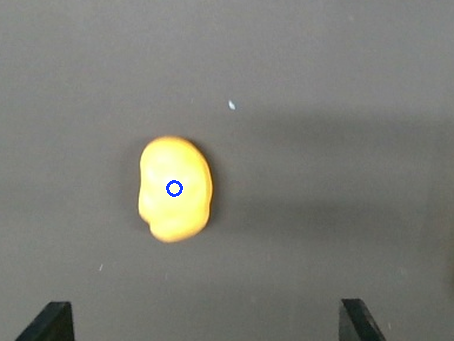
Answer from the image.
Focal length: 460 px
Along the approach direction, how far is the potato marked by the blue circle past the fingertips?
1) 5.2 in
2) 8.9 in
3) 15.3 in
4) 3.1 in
2
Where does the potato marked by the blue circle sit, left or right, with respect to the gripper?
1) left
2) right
1
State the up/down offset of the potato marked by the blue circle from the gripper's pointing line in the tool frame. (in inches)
0.6 in up.
